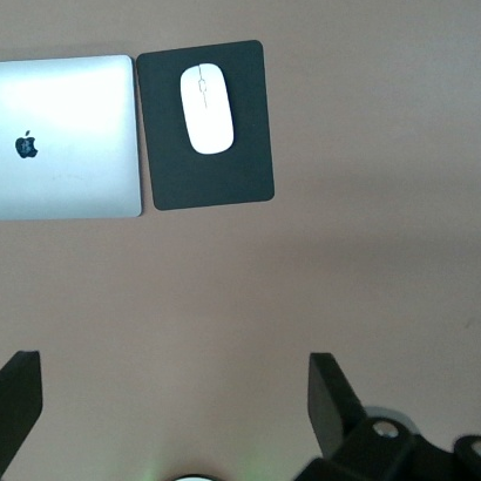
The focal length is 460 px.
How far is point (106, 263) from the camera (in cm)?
64.0
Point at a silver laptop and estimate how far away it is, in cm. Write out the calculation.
Pixel: (26, 140)
Edges: (20, 62), (29, 219)
Span in the image = sqrt((29 - 20)^2 + (219 - 62)^2) = 157 px
Actual span: about 21.0 cm
Depth = focal length * actual span / span in the image = 460 * 21.0 / 157 = 61.5 cm
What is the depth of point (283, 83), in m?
0.586
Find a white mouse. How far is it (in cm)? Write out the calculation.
Pixel: (203, 82)
Edges: (199, 65), (214, 153)
Span in the image = sqrt((214 - 199)^2 + (153 - 65)^2) = 89 px
Actual span: about 11.3 cm
Depth = focal length * actual span / span in the image = 460 * 11.3 / 89 = 58.4 cm
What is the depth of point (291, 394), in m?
0.663
